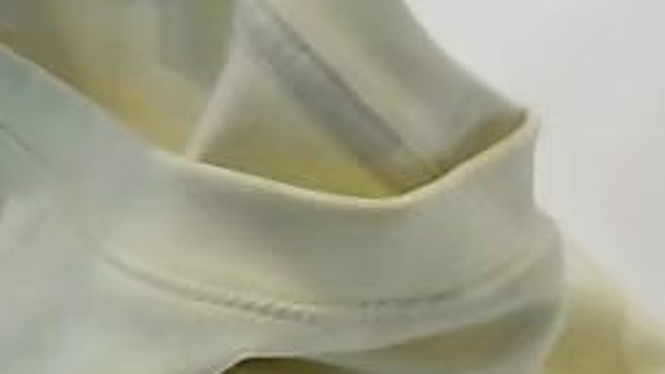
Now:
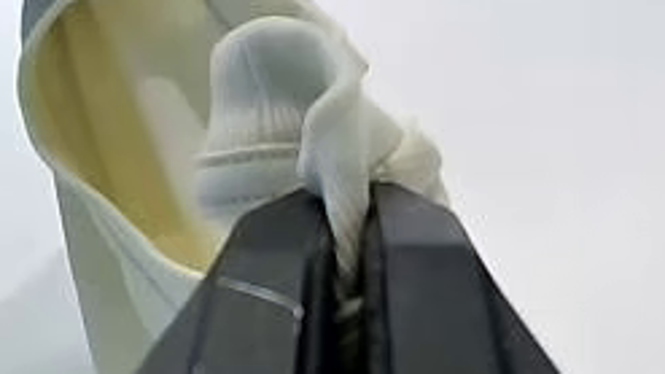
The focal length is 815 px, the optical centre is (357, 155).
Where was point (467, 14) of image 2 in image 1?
out of view
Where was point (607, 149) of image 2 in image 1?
out of view
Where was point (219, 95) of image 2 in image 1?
moved
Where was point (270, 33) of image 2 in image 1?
moved
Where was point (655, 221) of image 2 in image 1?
out of view
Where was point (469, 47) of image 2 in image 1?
out of view
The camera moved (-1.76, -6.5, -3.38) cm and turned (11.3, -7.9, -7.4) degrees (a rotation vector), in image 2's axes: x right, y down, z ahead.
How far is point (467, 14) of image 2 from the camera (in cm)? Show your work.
Match in image 1: out of view, so can't triangulate
Estimated depth ≈ 41.3 cm
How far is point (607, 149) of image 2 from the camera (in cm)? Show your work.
Match in image 1: out of view, so can't triangulate
Estimated depth ≈ 31.8 cm
